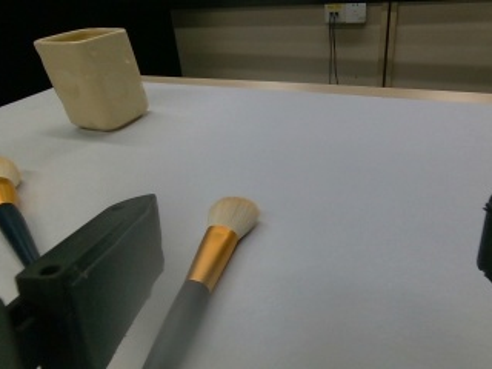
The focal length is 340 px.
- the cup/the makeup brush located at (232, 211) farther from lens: the cup
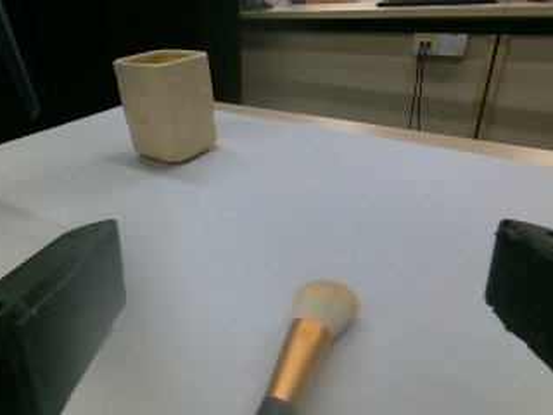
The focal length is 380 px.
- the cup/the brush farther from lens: the cup
